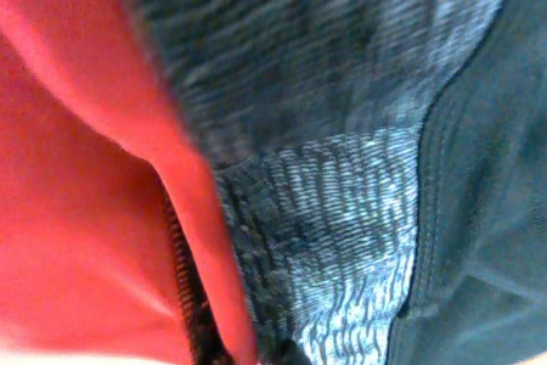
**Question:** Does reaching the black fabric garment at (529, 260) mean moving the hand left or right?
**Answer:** Confirmed: right.

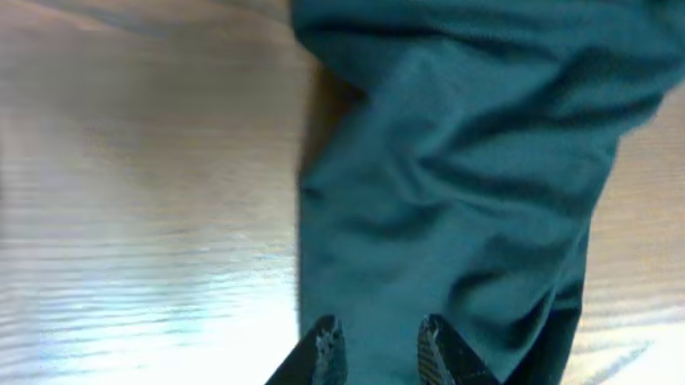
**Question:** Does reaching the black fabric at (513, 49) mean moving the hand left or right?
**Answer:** Confirmed: right.

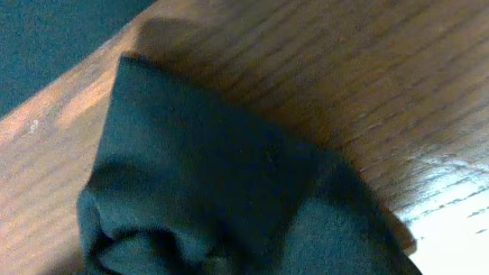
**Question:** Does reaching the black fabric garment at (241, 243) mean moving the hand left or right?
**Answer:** Confirmed: left.

